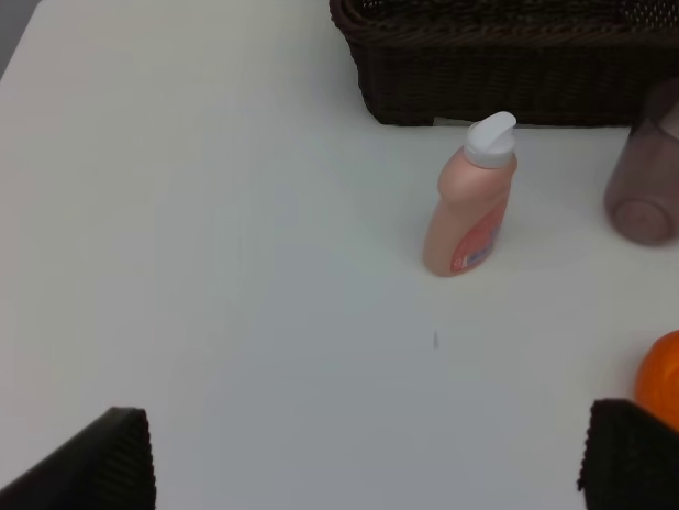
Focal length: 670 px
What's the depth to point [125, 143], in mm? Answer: 546
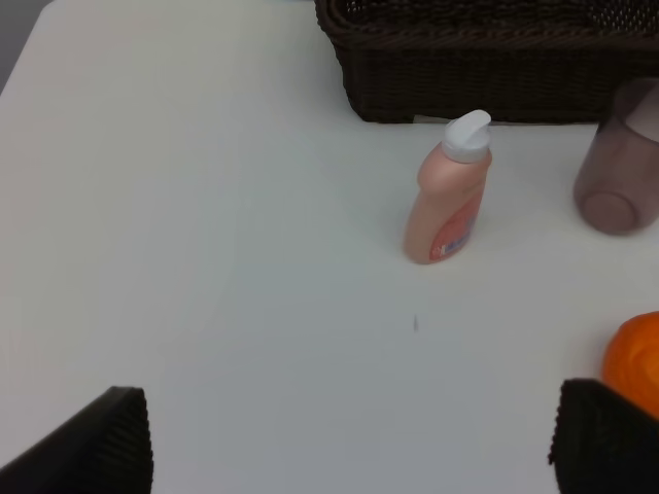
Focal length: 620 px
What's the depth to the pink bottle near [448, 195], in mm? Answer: 409
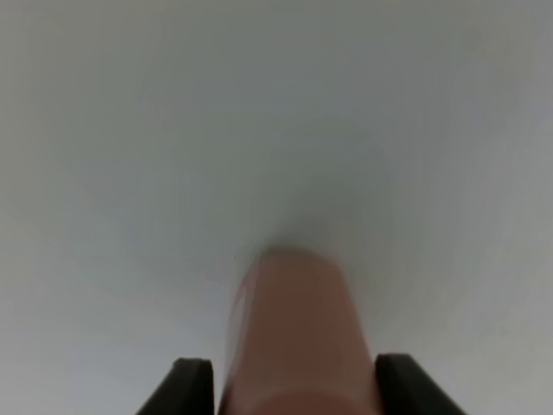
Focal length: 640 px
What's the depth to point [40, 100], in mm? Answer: 164
